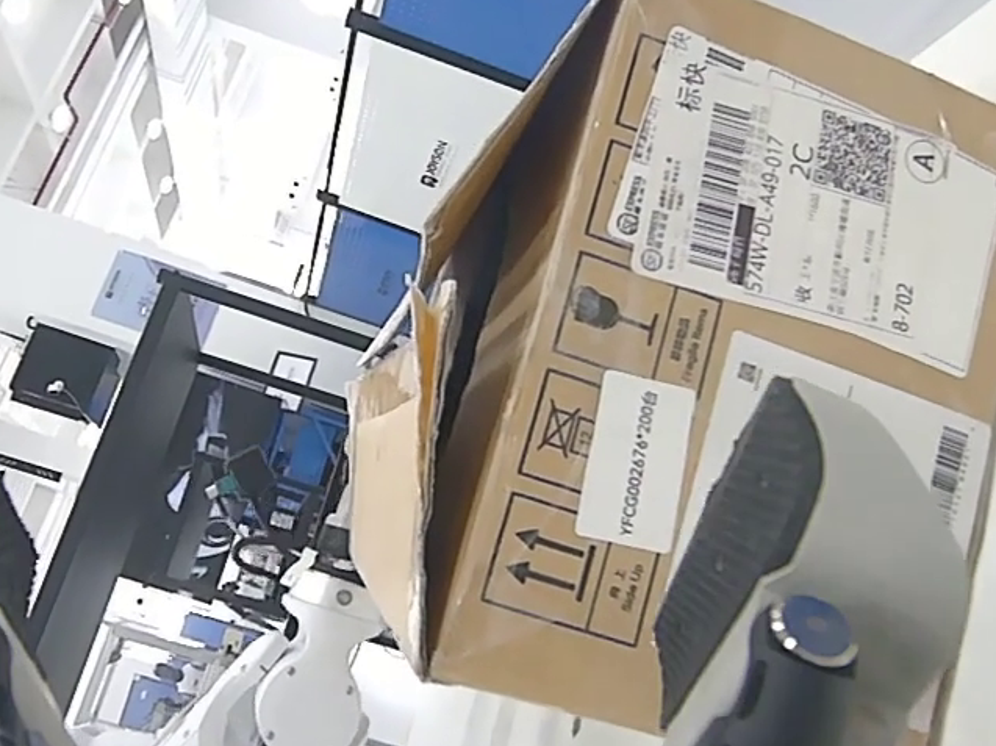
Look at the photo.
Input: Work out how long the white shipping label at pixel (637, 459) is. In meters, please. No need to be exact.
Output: 0.05 meters, roughly.
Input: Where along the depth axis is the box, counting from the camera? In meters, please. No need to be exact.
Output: 0.24 meters.
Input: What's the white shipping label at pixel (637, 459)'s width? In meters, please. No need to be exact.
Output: Close to 0.03 meters.
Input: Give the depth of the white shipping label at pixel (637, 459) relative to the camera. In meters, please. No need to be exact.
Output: 0.22 meters or so.
